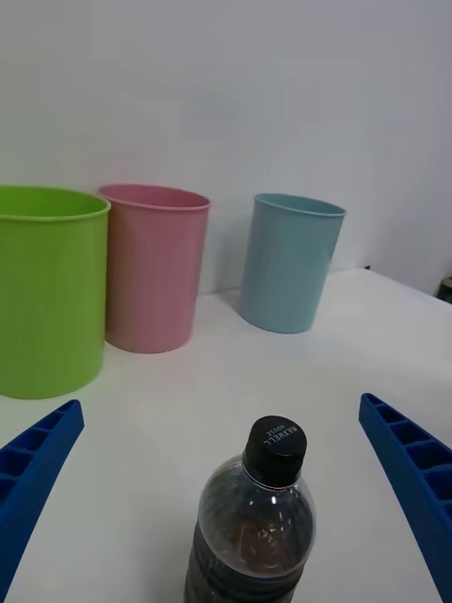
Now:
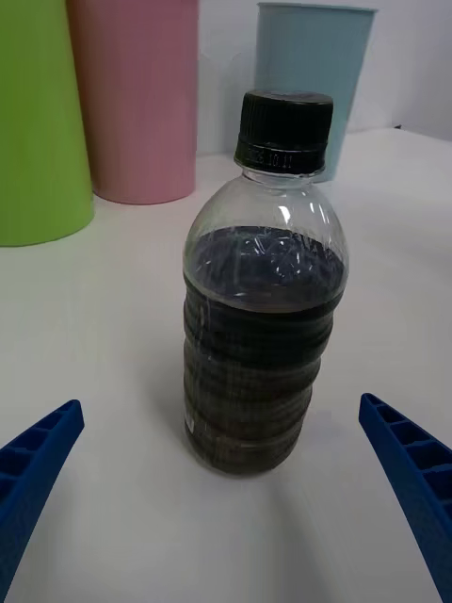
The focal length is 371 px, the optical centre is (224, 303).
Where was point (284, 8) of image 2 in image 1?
[275, 208]
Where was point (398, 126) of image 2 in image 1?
[368, 267]
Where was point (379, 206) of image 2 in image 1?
[349, 364]
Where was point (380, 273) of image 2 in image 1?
[348, 445]
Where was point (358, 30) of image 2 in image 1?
[332, 228]
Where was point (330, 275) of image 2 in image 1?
[302, 549]
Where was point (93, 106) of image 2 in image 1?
[116, 278]
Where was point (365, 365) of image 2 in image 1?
[333, 552]
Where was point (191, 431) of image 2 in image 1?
out of view
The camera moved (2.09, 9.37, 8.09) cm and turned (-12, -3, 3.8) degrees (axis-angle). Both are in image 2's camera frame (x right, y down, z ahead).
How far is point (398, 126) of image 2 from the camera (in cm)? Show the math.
Same point in image 1: (368, 267)
Lens distortion: small
With the camera's turn undone = (368, 267) rotated by (12, 3, -3.8) degrees = (393, 173)
Parallax in y = 173 − 126 = 47 px
Pixels from centre = 173 − 303 = -130 px
Depth = (focal length × move down − pixels from centre × move ahead) / parallax = (371 × 9.37 − (-130) × 8.09) / 47 = (3476.27 − (-1051.7)) / 47 = 4527.97 / 47 = 96.3 cm
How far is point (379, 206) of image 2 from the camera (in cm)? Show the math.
Same point in image 1: (349, 364)
Lens distortion: small
With the camera's turn undone = (349, 364) rotated by (12, 3, -3.8) degrees = (371, 277)
Parallax in y = 277 − 206 = 71 px
Pixels from centre = 277 − 303 = -26 px
Depth = (focal length × move down − pixels from centre × move ahead) / parallax = (371 × 9.37 − (-26) × 8.09) / 71 = (3476.27 − (-210.34)) / 71 = 3686.61 / 71 = 51.9 cm
